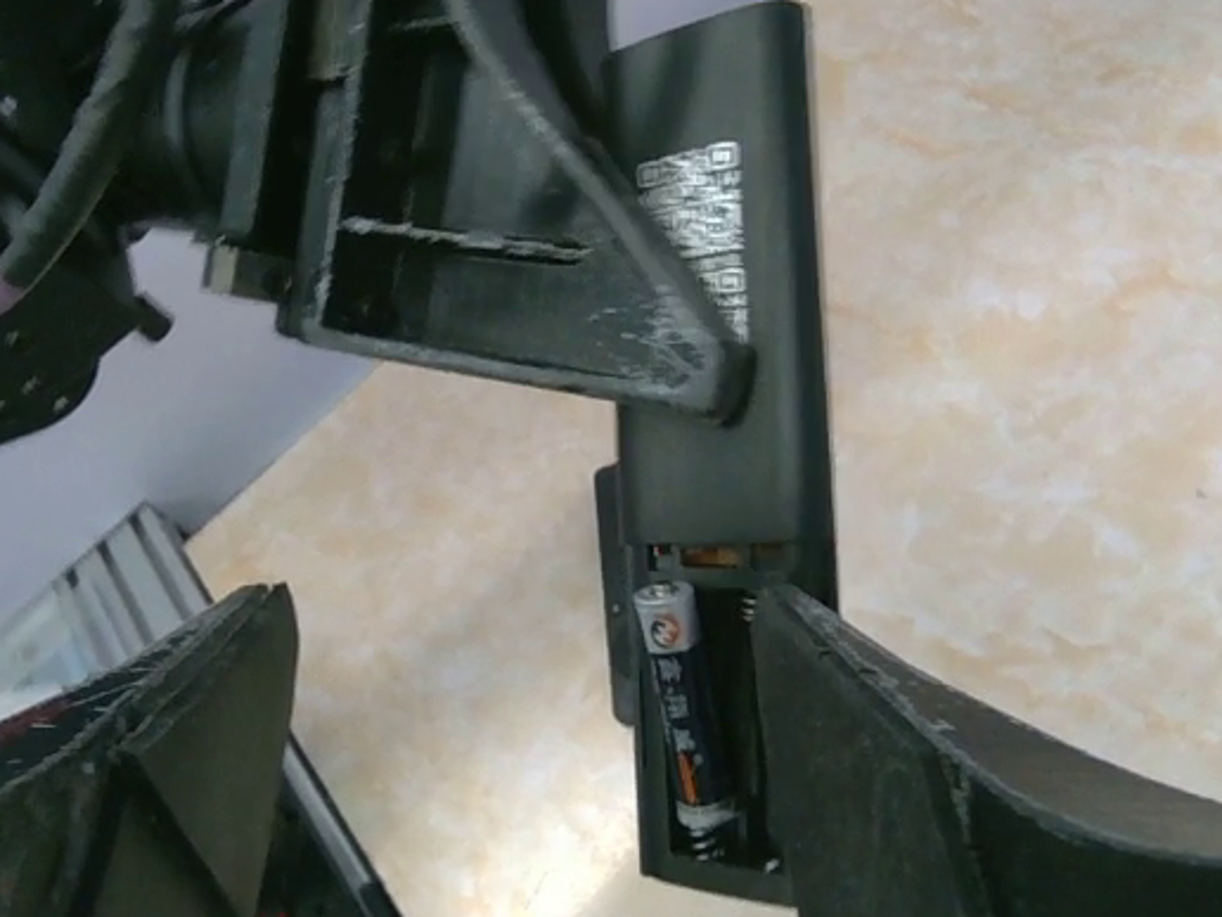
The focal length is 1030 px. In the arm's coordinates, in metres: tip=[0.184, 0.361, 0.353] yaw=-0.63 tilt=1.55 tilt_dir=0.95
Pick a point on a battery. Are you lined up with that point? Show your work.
Battery: pixel (666, 600)
Spot straight below the gripper: (624, 730)
Error right in the picture ≈ 0.016 m
Error up in the picture ≈ 0.013 m
Picture right, in the arm's axes = (cos(yaw), sin(yaw)) = (cos(-0.63), sin(-0.63)) = (0.808, -0.589)
Picture up, in the arm's axes = (-sin(yaw), cos(yaw)) = (0.589, 0.808)
Move = error right · picture right + error up · picture up = 0.016 · (0.808, -0.589) + 0.013 · (0.589, 0.808) = (0.021, 0.001) m
Goal = tip + move = (0.184, 0.361) + (0.021, 0.001) = (0.205, 0.362) m
Distance to move = √(0.021² + 0.001²) = 0.021 m
Lined up (within 0.02 m)? 0.021 ≥ 0.02, so no
